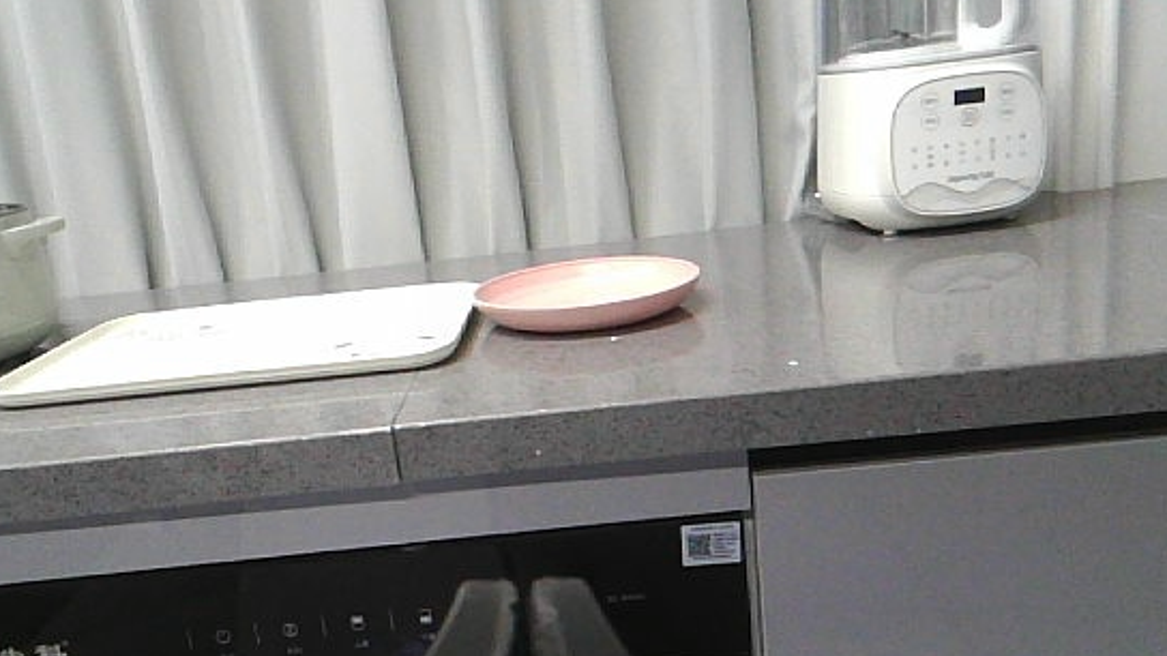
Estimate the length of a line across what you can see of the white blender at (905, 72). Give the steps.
Real span ≈ 21.0 cm
Endpoints: (820, 72), (1039, 72)
Apparent span = 1039 − 820 = 219 px
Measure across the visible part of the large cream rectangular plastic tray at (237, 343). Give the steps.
Real span ≈ 38.1 cm
Endpoints: (19, 366), (465, 320)
Apparent span = √((465 − 19)² + (366 − 320)²) = 448 px
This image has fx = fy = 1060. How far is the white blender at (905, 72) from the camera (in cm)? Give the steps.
Depth = focal length × real span ÷ apparent span = 1060 × 21.0 ÷ 219 = 101.6 cm
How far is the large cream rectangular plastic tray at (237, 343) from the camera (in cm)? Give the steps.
Depth = focal length × real span ÷ apparent span = 1060 × 38.1 ÷ 448 = 90.1 cm
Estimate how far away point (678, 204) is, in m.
1.287
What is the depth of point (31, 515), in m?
0.707
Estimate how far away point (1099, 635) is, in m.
0.724
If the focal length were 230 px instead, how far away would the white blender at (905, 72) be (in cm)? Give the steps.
Depth = focal length × real span ÷ apparent span = 230 × 21.0 ÷ 219 = 22.1 cm
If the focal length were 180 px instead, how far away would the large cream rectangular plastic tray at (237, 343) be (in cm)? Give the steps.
Depth = focal length × real span ÷ apparent span = 180 × 38.1 ÷ 448 = 15.3 cm
